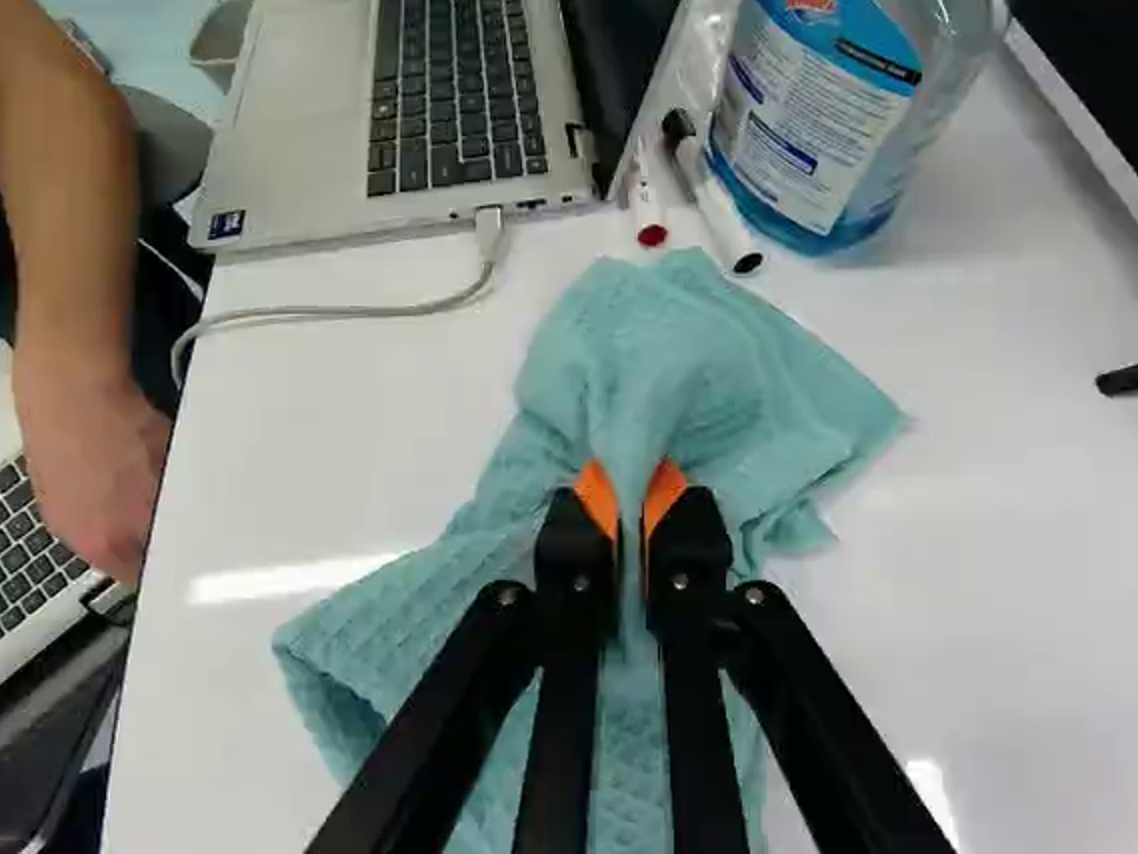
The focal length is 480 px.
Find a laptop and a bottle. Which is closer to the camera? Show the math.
Laptop: pixel (439, 75), depth: about 30.7 cm
Bottle: pixel (871, 23), depth: about 16.7 cm
Comparison: 16.7 < 30.7
Closer: bottle
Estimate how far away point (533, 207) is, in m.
0.268
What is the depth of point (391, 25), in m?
0.331
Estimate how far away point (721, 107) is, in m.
0.250
